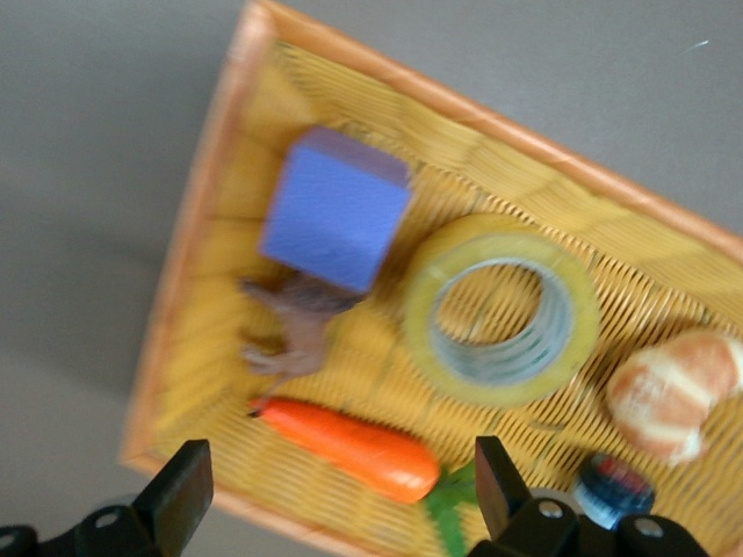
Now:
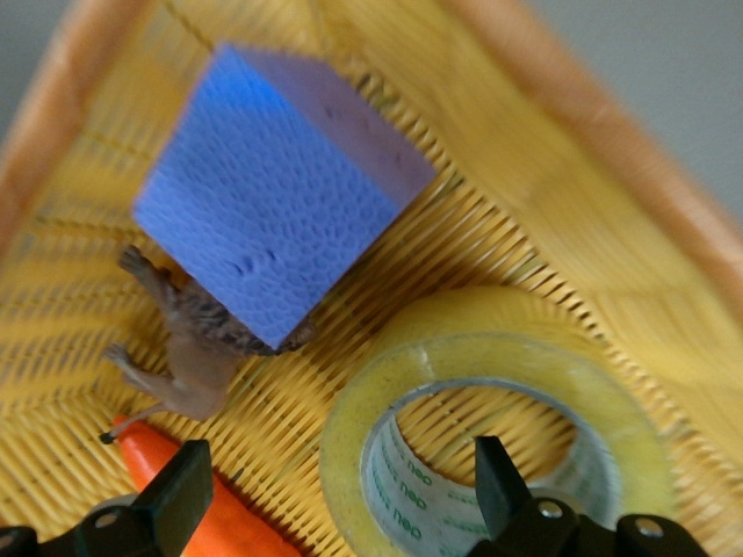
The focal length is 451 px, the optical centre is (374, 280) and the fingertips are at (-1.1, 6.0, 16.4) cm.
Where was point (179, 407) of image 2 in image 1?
[301, 368]
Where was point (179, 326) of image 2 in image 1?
[288, 314]
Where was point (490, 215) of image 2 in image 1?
[446, 176]
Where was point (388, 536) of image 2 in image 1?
[462, 375]
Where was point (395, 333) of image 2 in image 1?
[416, 267]
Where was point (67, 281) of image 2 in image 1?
[211, 315]
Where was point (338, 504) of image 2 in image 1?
[426, 370]
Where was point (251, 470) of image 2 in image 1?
[351, 398]
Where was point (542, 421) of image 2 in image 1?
[520, 286]
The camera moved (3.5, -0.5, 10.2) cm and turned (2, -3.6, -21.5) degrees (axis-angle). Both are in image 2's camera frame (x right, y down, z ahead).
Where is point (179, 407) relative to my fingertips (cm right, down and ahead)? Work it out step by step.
Same point in image 1: (301, 368)
Lens distortion: small
With the camera's turn undone = (301, 368) rotated by (-2, 3.6, 21.5) degrees = (299, 355)
Parallax in x = 299 - 179 = 120 px
Pixels from centre = 299 - 374 = -75 px
Depth = (focal length · move right - pixels from centre · move ahead) / parallax = (451 · 3.5 - (-75) · 10.2) / 120 = (1578.5 - (-765)) / 120 = 2343.5 / 120 = 19.5 cm
Right of the camera = (x - centre x) · depth / focal length = (179 - 374) · 19.5 / 451 = -8.4 cm
Down from the camera = (y - centre y) · depth / focal length = (407 - 280) · 19.5 / 451 = 5.5 cm
From the fingertips = (right, down, depth) - fingertips = (-8.4, 5.5, 19.5) - (-1.1, 6.0, 16.4) = (-7.3, -0.5, 3.1) cm
Between the fingers? no
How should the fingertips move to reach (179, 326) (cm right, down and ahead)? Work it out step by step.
Same point in image 1: (288, 314)
Lens distortion: small
With the camera's turn undone = (288, 314) rotated by (-2, 3.6, 21.5) degrees = (307, 301)
Parallax in x = 307 - 179 = 128 px
Pixels from centre = 307 - 374 = -67 px
Depth = (focal length · move right - pixels from centre · move ahead) / parallax = (451 · 3.5 - (-67) · 10.2) / 128 = (1578.5 - (-683.4)) / 128 = 2261.9 / 128 = 17.7 cm
Right of the camera = (x - centre x) · depth / focal length = (179 - 374) · 17.7 / 451 = -7.7 cm
Down from the camera = (y - centre y) · depth / focal length = (326 - 280) · 17.7 / 451 = 1.8 cm
From the fingertips = (right, down, depth) - fingertips = (-7.7, 1.8, 17.7) - (-1.1, 6.0, 16.4) = (-6.6, -4.2, 1.3) cm
Between the fingers? no
